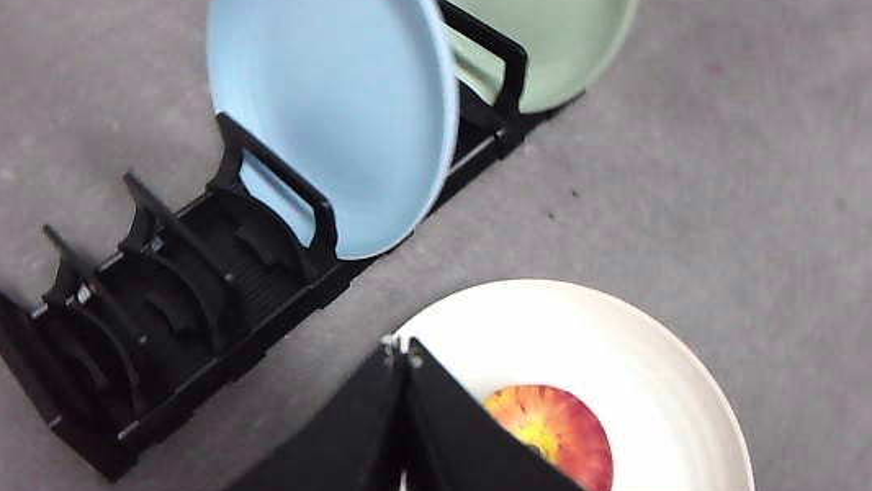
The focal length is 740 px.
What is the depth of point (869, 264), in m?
0.454
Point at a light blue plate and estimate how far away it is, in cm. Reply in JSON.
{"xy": [329, 54], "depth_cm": 44.5}
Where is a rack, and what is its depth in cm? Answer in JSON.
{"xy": [136, 334], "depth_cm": 37.1}
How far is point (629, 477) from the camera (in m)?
0.383
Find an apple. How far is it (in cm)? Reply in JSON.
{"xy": [543, 416], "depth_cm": 34.3}
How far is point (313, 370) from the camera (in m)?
0.436
